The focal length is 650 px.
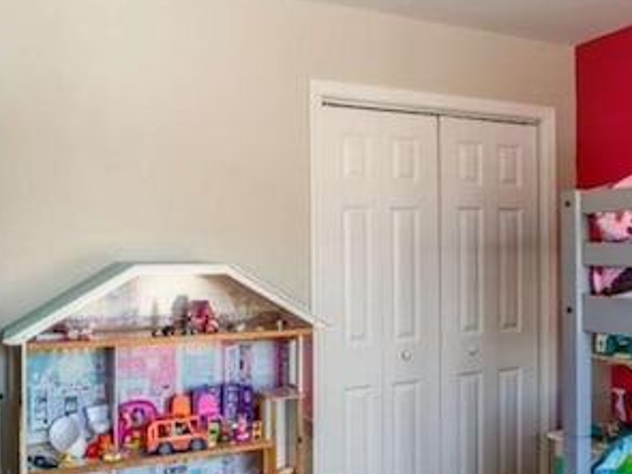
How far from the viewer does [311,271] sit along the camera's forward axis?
2620 millimetres

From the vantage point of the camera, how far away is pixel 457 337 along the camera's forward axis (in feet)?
9.79

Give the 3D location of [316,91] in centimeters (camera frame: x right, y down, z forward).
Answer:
(0, -59, 262)

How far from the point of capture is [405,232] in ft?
9.37

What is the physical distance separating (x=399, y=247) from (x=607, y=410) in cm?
122

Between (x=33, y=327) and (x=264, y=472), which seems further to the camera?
(x=264, y=472)

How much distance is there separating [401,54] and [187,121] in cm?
100

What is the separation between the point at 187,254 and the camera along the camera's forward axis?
2.38 meters

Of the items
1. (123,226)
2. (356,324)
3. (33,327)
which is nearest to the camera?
(33,327)

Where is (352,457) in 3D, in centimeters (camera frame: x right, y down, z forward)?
(15, 93, 275)

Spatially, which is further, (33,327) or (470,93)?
(470,93)

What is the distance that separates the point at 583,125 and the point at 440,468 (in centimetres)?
177

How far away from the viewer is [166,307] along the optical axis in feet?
7.43

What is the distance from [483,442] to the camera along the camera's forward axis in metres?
3.05

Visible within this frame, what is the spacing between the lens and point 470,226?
3008 millimetres

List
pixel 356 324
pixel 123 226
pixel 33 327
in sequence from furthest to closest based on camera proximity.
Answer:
pixel 356 324
pixel 123 226
pixel 33 327

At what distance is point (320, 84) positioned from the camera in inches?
104

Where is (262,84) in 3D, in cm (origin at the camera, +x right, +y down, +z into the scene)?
(-21, -59, 253)

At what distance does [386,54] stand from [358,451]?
5.52ft

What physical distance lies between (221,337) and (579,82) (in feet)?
7.32

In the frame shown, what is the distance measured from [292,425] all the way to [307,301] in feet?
1.66

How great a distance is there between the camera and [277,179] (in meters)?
2.55
